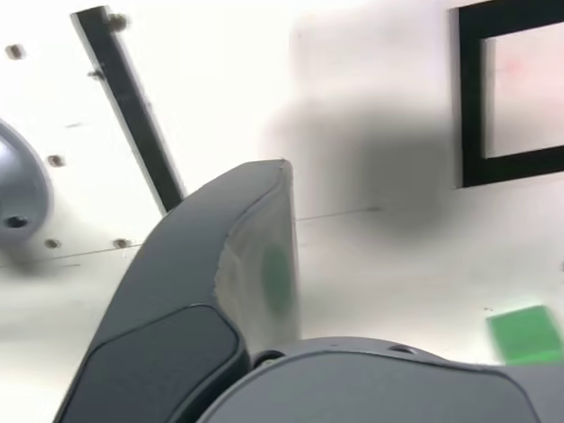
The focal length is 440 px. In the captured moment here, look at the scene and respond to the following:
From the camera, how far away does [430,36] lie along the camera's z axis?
0.223 m

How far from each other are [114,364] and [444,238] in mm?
261

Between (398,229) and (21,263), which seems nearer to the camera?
(398,229)

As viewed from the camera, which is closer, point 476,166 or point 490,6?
point 490,6

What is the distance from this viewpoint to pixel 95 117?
0.258 m

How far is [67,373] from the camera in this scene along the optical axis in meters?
0.397

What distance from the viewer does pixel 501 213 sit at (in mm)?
279

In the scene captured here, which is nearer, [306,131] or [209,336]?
[209,336]

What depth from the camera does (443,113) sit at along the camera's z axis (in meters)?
0.245

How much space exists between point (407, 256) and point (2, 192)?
0.869ft

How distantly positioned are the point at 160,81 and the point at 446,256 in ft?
0.705

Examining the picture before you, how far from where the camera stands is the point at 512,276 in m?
0.307

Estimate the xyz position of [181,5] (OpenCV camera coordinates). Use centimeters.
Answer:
(-5.1, -10.5, 22.2)

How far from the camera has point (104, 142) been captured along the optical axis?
26.7 cm

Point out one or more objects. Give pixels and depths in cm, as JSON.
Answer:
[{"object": "green cube", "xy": [525, 333], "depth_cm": 31.3}]

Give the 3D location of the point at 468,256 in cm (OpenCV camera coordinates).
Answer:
(12.7, 3.1, 29.9)

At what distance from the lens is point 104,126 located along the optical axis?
0.857 feet

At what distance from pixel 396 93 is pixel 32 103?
0.209m
